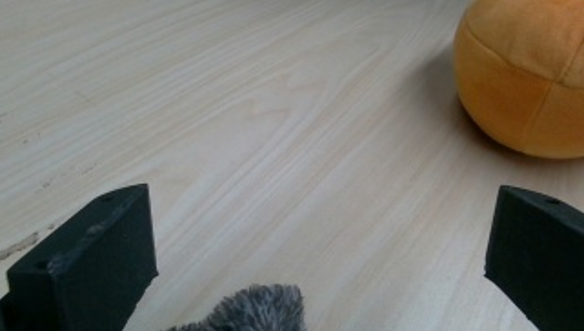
So how far away from us is the orange plush toy at 572,59 in this picture?
Answer: 18.1 centimetres
Range to the point at 277,260?
Answer: 17.7 centimetres
What is the depth value of the point at 299,71?
Answer: 27.5 centimetres
The point at 99,173 is how far from the camera?
Answer: 19.6 centimetres
